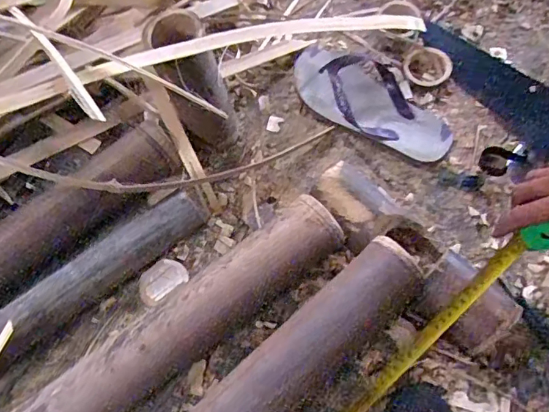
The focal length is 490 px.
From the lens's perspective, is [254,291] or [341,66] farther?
[341,66]

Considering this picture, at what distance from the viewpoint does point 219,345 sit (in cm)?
60.2

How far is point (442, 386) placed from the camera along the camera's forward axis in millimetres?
570

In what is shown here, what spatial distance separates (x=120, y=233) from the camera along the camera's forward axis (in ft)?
2.072

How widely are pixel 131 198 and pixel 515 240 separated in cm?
45.8

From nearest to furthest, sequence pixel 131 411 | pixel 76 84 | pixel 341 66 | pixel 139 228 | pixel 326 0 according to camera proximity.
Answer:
pixel 76 84
pixel 131 411
pixel 139 228
pixel 341 66
pixel 326 0

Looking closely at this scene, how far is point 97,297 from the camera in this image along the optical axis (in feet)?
2.063

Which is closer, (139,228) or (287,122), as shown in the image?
(139,228)

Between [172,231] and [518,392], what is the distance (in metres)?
0.468

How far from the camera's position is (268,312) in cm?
61.7

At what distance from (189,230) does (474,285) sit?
36.2cm

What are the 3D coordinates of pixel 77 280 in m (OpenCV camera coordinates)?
(-0.249, 0.094, 0.612)

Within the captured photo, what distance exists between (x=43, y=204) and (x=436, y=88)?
57.8 centimetres

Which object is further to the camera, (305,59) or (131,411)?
(305,59)

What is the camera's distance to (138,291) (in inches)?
25.61

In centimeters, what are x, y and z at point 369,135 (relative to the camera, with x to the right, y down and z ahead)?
(13.6, -10.1, 69.3)

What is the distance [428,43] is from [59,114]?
54.6cm

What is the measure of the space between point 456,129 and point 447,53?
13.0 centimetres

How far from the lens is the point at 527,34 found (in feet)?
2.481

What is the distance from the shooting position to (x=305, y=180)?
0.694 meters

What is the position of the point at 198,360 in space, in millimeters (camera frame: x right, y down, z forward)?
(-93, 190, 598)

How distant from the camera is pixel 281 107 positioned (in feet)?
2.375

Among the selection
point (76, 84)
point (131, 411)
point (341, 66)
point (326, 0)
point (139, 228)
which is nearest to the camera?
point (76, 84)
